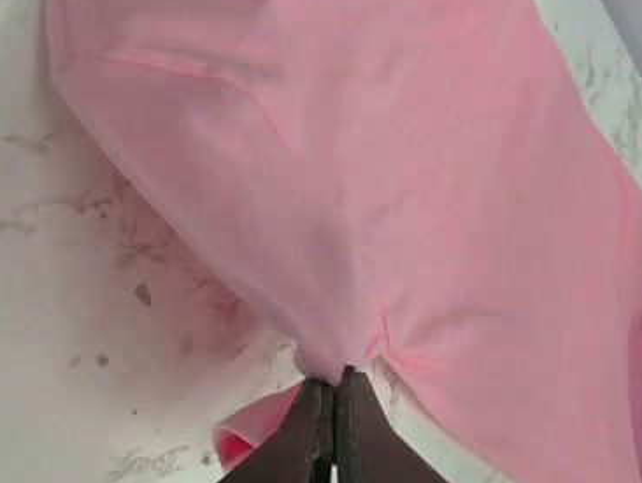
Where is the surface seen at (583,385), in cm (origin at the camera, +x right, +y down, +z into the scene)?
(21.9, 12.0, 55.8)

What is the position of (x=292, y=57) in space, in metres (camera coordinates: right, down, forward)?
(-0.014, -0.092, 0.357)

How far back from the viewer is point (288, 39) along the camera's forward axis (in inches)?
14.01

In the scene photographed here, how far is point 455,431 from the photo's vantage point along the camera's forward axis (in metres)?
0.442

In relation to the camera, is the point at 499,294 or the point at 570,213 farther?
the point at 570,213

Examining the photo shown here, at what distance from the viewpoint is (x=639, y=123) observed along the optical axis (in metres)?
0.719

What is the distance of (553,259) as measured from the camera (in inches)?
21.63

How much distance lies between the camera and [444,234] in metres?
0.449

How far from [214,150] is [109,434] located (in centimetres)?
12.6

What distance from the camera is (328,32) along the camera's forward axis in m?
0.384

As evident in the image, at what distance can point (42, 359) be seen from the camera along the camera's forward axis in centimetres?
26.9

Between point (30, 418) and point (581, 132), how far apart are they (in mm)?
501

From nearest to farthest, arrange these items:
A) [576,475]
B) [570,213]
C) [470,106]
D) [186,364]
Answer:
[186,364] → [470,106] → [576,475] → [570,213]

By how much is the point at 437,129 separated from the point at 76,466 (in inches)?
11.72

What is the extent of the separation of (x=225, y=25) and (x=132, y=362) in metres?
0.155

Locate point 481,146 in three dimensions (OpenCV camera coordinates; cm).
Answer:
(11.3, -6.6, 48.9)

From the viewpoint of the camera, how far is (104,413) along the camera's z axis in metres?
0.284

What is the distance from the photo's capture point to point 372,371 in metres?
0.395

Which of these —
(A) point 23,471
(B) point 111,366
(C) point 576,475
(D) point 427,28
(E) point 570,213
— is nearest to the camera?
(A) point 23,471

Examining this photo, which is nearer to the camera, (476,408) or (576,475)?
(476,408)

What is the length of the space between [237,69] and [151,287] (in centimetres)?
10.4

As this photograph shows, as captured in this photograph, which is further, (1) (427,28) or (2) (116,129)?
(1) (427,28)

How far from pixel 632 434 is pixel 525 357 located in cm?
19.3
